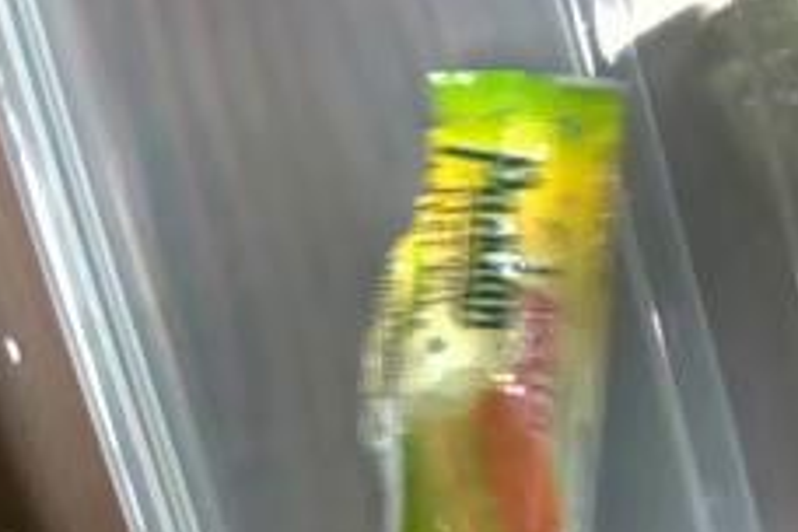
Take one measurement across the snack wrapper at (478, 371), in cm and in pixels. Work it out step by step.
Actual span ~ 5.2 cm
Edge pixels: (365, 370), (603, 373)
Span in the image = sqrt((603 - 365)**2 + (373 - 370)**2) = 238 px
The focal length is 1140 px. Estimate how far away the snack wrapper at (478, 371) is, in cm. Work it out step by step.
Depth = focal length * actual span / span in the image = 1140 * 5.2 / 238 = 24.9 cm
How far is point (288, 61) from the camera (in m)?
0.262
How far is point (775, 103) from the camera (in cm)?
30.3
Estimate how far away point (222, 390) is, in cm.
26.3
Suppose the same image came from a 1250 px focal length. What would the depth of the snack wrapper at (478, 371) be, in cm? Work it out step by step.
Depth = focal length * actual span / span in the image = 1250 * 5.2 / 238 = 27.3 cm
